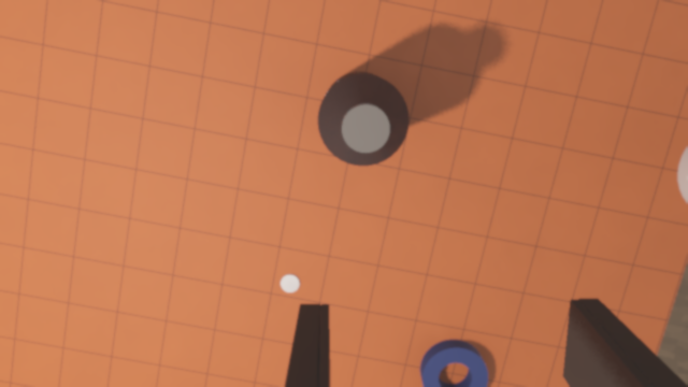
In this picture, how far from the camera is the coin seen at [289, 283]? I need it in cm. Round it. -> Approximately 60cm.
Tell me the distance from the viewpoint to the bottle seen at [362, 119]. I need it in cm. Round it. -> Approximately 39cm.
What's the distance from my viewpoint to the spot at pixel [411, 104]? I need it in cm. Round it. -> Approximately 57cm.
What's the distance from my viewpoint to the spot at pixel [412, 137]? I need it in cm. Round it. -> Approximately 57cm.
Depth estimate for the spot at pixel [132, 326], please. I need it in cm. Round it. -> Approximately 61cm.
Next, the distance between the coin seen at [289, 283] and the bottle seen at [362, 119]. I need it in cm. Round it. -> Approximately 25cm.
Estimate the distance between the camera and the spot at pixel [307, 187]. I need it in cm. Round it. -> Approximately 58cm.
